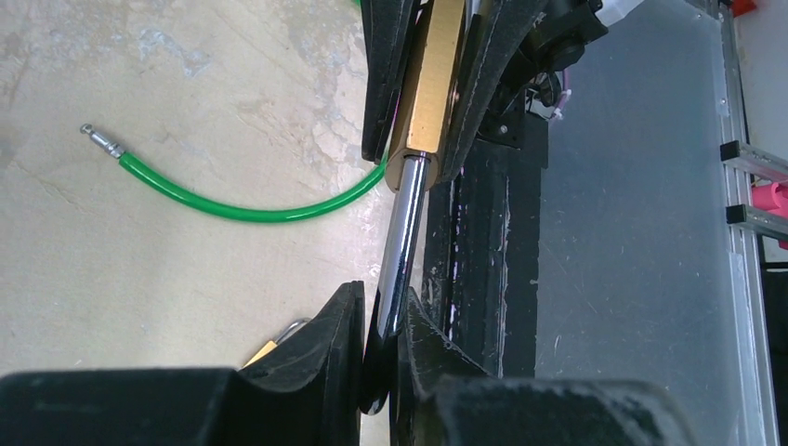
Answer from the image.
[request] Estimate the straight-line distance from the gripper tips to the chrome shackle @ (x=401, y=252). Tell me briefly.
[reply] Something like 4.7 centimetres.
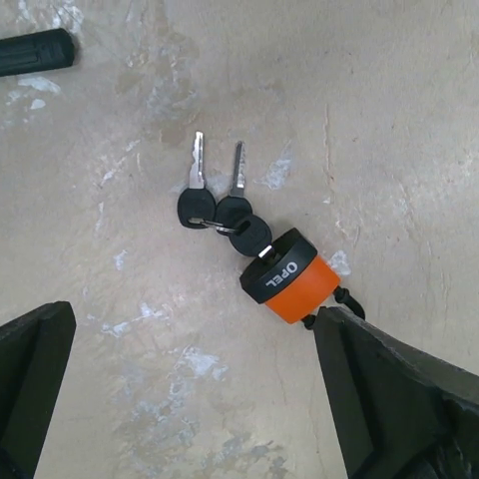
[request] Estimate the straight-line distance from the gripper tips to the keys @ (x=196, y=205). Tell me briefly.
[reply] Something like 11.0 centimetres.
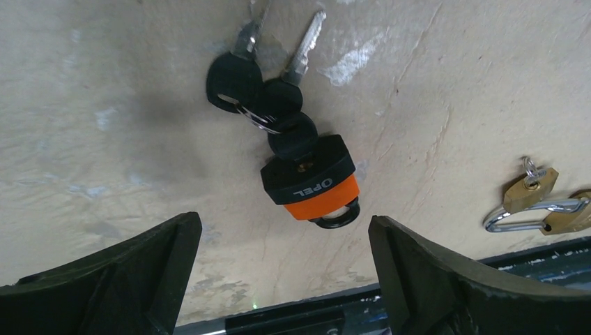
[request] Estimate the straight-line distance from the gripper tips to the orange padlock @ (x=311, y=183). Tell me briefly.
[reply] Something like 2.2 centimetres.
